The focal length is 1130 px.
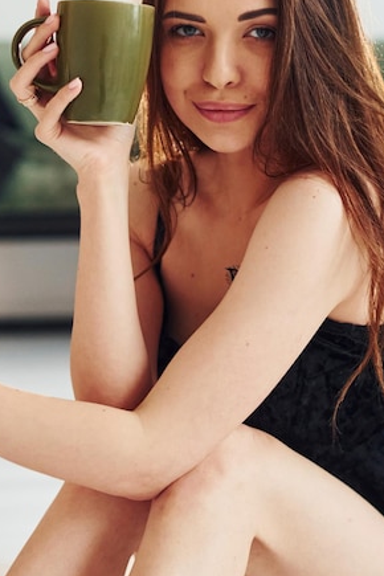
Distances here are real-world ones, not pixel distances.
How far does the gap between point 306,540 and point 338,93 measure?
1.52 ft

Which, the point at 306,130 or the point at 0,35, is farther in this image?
the point at 0,35

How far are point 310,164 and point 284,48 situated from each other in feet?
0.42

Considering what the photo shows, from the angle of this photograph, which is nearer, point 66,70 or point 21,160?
point 66,70

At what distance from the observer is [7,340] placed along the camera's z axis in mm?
3192

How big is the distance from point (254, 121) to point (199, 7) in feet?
0.44

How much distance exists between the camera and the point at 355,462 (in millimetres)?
1264

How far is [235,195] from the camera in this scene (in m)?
1.37

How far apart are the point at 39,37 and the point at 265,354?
14.8 inches

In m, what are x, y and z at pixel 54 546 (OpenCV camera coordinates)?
(-0.14, 0.27, 1.20)

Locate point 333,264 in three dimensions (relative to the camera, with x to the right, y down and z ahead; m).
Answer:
(0.14, -0.02, 1.15)

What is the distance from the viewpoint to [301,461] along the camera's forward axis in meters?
1.15

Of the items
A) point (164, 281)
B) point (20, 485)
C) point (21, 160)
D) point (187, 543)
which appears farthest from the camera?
point (21, 160)

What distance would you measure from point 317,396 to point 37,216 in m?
1.90

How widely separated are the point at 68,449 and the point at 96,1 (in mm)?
424

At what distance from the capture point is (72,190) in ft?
10.0

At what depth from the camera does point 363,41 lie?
4.04ft

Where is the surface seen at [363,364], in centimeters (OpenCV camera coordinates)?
(19, 8, 122)

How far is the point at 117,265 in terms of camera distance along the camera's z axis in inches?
48.1

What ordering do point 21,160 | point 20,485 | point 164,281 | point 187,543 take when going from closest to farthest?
point 187,543, point 164,281, point 20,485, point 21,160

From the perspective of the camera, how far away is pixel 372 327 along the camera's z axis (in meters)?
1.23

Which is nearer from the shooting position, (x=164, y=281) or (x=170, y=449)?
(x=170, y=449)

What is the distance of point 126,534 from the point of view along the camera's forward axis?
47.9 inches
